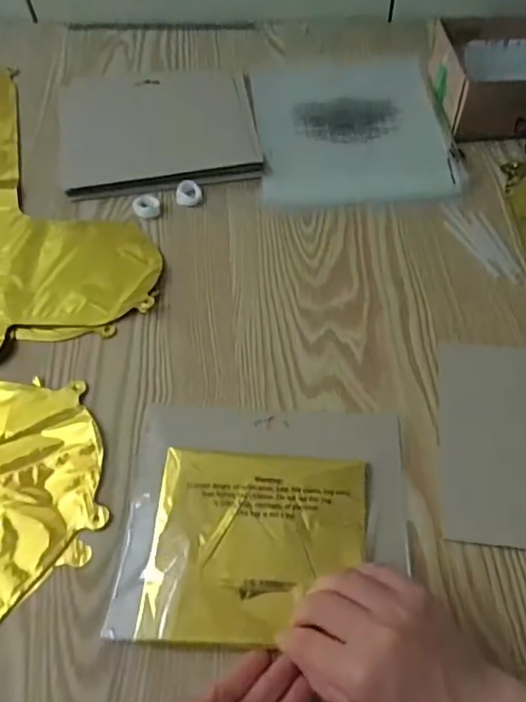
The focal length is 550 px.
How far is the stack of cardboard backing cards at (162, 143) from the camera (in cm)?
59.2
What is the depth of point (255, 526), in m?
0.374
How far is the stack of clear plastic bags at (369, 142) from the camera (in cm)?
61.7
